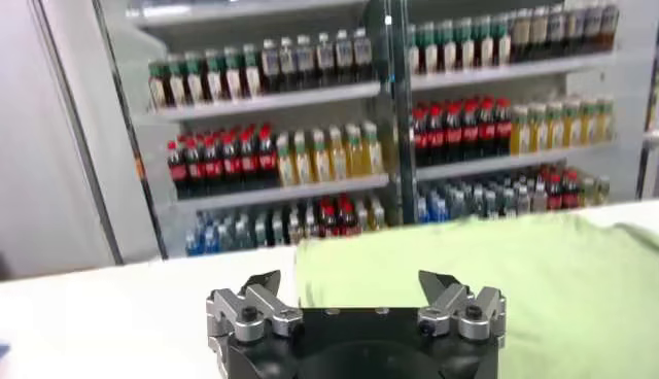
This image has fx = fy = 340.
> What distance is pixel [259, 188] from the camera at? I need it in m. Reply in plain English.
Pixel [259, 188] sits 1.359 metres from the camera.
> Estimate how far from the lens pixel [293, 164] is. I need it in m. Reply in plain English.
Seen from the camera, pixel [293, 164] lies at a depth of 1.346 metres.
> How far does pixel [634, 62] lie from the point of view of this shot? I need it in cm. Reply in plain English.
Pixel [634, 62] appears at a camera distance of 130.3 centimetres.
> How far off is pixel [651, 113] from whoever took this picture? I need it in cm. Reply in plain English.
Looking through the camera, pixel [651, 113] is about 127.1 centimetres away.
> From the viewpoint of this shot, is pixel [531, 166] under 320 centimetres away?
yes
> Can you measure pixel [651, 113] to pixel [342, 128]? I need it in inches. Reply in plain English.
distance from pixel [651, 113] to pixel [342, 128] is roughly 46.1 inches
